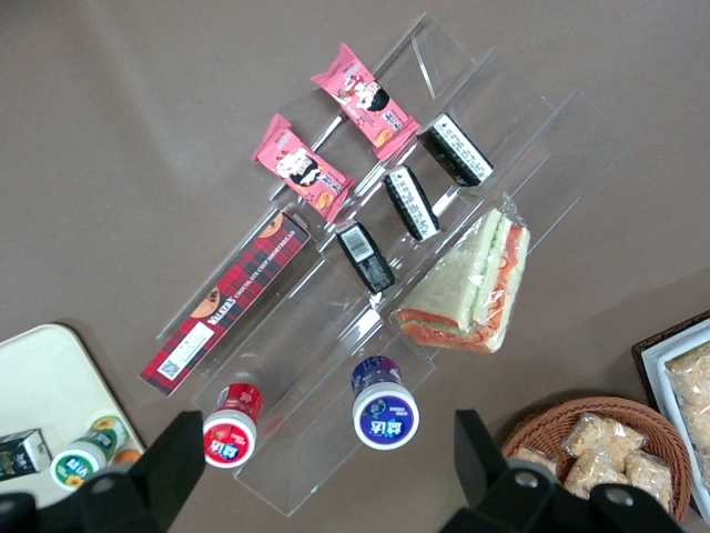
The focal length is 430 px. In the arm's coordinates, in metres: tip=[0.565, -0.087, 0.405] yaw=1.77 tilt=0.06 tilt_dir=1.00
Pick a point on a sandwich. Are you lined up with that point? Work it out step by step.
Sandwich: at (459, 305)
Going straight down, the gripper lands at: (340, 256)
Offset right in the image ≈ 0.091 m
Offset up in the image ≈ -0.007 m
Image right, in the arm's axes = (cos(yaw), sin(yaw)) = (cos(1.77), sin(1.77)) = (-0.198, 0.980)
Image up, in the arm's axes = (-sin(yaw), cos(yaw)) = (-0.980, -0.198)
Move = offset right * image right + offset up * image up = 0.091 * (-0.198, 0.980) + (-0.007) * (-0.980, -0.198) = (-0.011, 0.091) m
Goal = tip + move = (0.565, -0.087) + (-0.011, 0.091) = (0.554, 0.004) m
Length of the move = sqrt((-0.011)^2 + 0.091^2) = 0.092 m
Lined up (within 0.02 m)? 0.092 >= 0.02, so no
